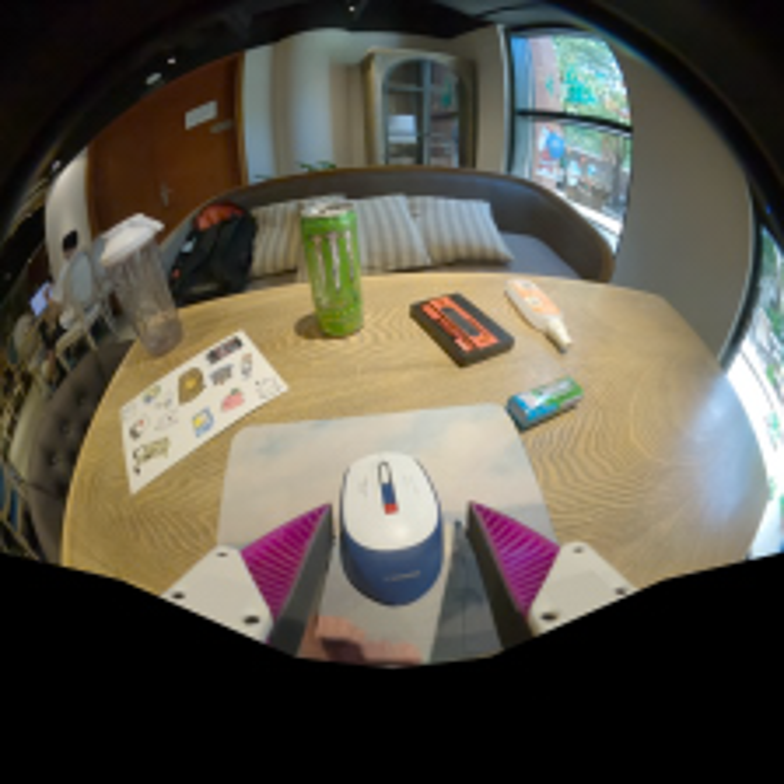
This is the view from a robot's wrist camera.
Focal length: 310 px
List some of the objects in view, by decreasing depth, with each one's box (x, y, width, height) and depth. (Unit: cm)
1. gray sofa: [161, 168, 451, 116], 110.7 cm
2. striped pillow: [248, 196, 95, 80], 106.0 cm
3. striped pillow: [350, 196, 80, 80], 98.9 cm
4. striped pillow: [410, 196, 104, 70], 98.2 cm
5. black backpack: [168, 203, 88, 105], 92.0 cm
6. white glue bottle: [504, 280, 66, 74], 39.3 cm
7. black cassette tape: [410, 294, 104, 74], 33.9 cm
8. sticker sheet: [119, 332, 168, 162], 31.5 cm
9. green drink can: [301, 203, 63, 133], 26.5 cm
10. gray mouse pad: [217, 402, 339, 260], 23.7 cm
11. white and blue computer mouse: [340, 452, 104, 154], 16.7 cm

